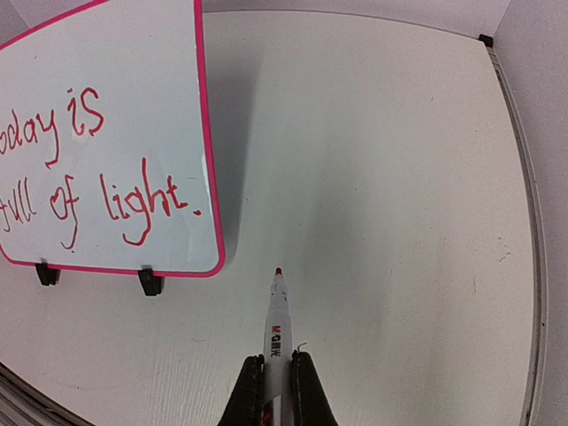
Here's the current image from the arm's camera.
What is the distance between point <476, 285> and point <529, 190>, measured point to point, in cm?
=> 17.0 cm or so.
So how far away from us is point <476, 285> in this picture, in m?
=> It's 0.287 m away.
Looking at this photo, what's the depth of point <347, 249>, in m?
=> Roughly 0.318 m.
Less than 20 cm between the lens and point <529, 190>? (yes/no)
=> no
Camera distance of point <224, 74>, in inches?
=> The camera is 17.1 in from point <224, 74>.
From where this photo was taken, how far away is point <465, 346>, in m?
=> 0.264 m.
